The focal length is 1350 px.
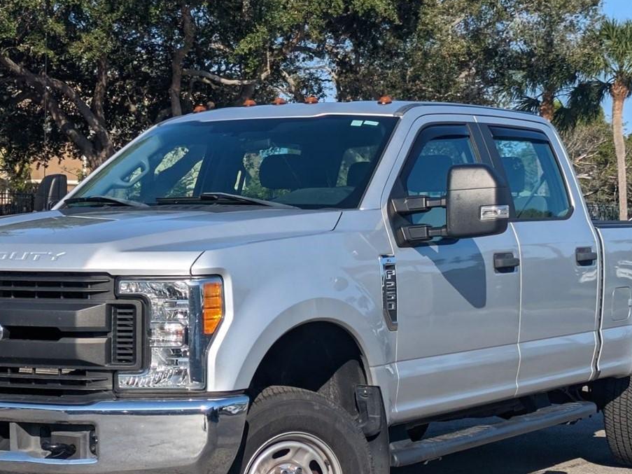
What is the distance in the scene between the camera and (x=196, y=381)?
525 cm

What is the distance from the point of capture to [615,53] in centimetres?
4502

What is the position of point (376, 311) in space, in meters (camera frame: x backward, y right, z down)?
(-6.18, 0.28, 0.34)

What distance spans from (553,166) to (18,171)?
1785 inches

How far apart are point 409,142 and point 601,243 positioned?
185cm

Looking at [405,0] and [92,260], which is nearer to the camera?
[92,260]

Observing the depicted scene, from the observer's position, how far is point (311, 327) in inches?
233

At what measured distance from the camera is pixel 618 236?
8414 millimetres

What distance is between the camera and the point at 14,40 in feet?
107

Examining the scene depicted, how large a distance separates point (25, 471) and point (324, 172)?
2286 mm

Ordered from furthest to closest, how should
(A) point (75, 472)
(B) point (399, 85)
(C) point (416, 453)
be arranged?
(B) point (399, 85) > (C) point (416, 453) > (A) point (75, 472)

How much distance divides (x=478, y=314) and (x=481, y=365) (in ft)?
0.88

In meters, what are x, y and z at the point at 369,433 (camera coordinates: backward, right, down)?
(-6.15, 0.24, 0.90)

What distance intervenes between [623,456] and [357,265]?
11.3 ft

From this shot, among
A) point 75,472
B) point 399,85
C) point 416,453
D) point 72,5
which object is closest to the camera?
point 75,472

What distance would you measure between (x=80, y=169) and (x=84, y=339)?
60.2 meters

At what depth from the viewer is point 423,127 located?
279 inches

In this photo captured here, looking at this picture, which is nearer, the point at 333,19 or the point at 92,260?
the point at 92,260

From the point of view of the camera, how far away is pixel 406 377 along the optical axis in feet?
21.0

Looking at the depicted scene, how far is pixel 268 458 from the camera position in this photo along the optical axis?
557 cm

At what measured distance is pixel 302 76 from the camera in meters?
37.9

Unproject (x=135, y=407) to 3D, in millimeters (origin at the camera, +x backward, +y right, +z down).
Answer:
(-5165, -696, 655)

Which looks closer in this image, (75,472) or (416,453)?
(75,472)
